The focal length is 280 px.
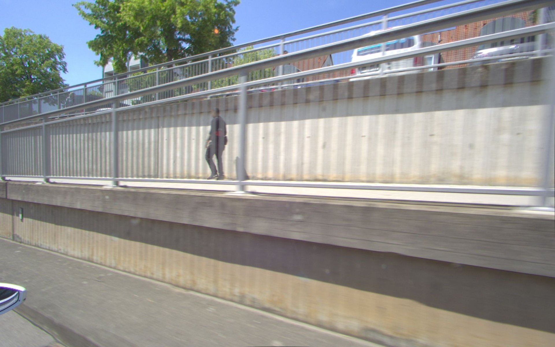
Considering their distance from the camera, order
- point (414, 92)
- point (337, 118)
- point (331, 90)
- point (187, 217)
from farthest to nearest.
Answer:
1. point (337, 118)
2. point (187, 217)
3. point (331, 90)
4. point (414, 92)

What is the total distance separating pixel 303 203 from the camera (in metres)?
2.48

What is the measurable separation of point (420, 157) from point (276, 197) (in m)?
3.74

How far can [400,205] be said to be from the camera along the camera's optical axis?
2.29 m

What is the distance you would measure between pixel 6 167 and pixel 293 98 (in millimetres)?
7803

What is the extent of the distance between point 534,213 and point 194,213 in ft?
9.43

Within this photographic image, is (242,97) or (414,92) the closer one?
(414,92)

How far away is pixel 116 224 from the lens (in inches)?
164

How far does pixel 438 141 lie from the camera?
5146mm

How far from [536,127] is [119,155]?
6.46m

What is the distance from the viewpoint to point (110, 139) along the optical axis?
14.1ft

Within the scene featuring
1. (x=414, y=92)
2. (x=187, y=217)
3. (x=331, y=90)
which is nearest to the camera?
(x=414, y=92)

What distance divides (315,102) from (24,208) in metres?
6.86

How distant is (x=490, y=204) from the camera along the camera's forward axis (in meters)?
2.32

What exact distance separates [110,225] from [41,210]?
8.21 feet

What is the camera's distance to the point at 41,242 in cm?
555

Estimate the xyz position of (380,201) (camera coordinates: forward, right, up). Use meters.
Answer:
(2.52, 0.92, -0.19)

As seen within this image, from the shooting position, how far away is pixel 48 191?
16.8 ft

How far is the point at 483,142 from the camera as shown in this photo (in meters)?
4.82

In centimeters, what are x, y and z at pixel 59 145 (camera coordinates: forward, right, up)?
(522, -401, 59)

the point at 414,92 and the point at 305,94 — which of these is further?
the point at 305,94

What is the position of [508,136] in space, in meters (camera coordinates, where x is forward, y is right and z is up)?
(4.64, 3.77, 0.66)

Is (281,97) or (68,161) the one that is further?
(68,161)
